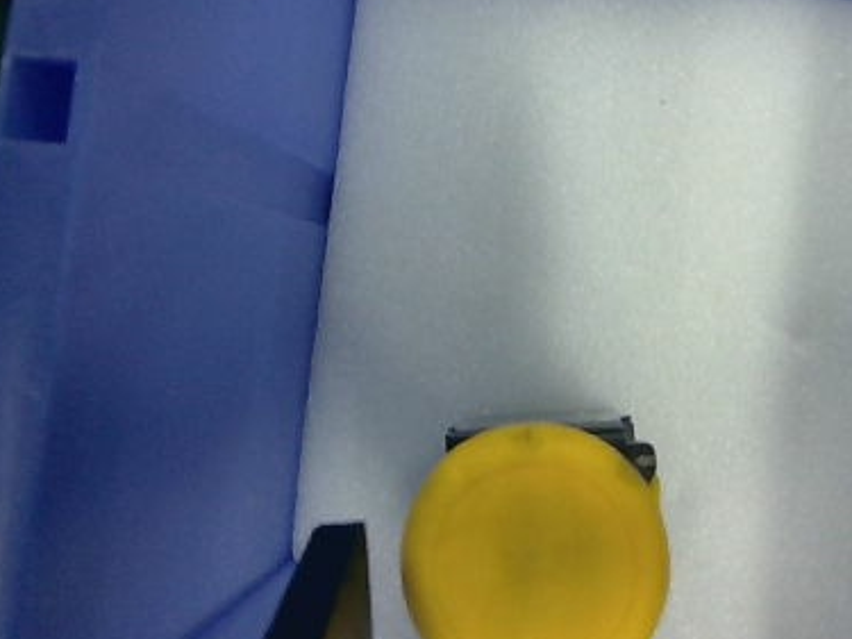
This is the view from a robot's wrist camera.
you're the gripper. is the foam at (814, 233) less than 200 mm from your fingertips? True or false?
true
